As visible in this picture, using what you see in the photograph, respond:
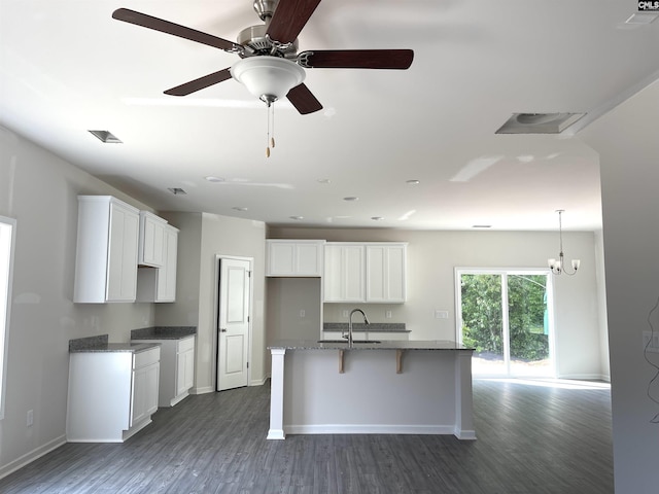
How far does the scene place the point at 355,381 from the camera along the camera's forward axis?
5.24 m

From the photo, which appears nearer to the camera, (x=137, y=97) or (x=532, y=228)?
(x=137, y=97)

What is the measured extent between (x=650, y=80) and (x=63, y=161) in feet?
15.9

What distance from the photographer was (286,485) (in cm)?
375

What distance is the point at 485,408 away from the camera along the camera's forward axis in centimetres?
645

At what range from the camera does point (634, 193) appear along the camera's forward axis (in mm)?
3150

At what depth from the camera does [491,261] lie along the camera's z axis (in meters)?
9.01

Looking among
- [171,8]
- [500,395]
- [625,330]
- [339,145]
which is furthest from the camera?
[500,395]

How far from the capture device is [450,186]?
5617mm

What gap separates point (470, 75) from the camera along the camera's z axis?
2.89 metres

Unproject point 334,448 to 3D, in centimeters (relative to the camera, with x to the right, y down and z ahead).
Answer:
(4, 193, 468)

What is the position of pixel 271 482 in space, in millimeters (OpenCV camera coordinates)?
(-456, 1845, 3814)

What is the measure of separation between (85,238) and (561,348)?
315 inches

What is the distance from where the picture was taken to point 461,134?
3.90 m

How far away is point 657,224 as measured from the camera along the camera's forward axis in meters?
2.95

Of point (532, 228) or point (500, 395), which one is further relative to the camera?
point (532, 228)

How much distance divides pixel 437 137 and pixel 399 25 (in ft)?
5.48

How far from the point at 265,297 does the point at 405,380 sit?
3767 mm

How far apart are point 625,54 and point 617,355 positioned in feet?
6.35

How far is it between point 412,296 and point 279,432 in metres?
4.49

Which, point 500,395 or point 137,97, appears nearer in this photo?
point 137,97

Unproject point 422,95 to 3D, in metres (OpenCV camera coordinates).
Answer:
(0.61, -0.99, 3.16)

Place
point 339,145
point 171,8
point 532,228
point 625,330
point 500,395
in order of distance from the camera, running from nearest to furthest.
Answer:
point 171,8 → point 625,330 → point 339,145 → point 500,395 → point 532,228
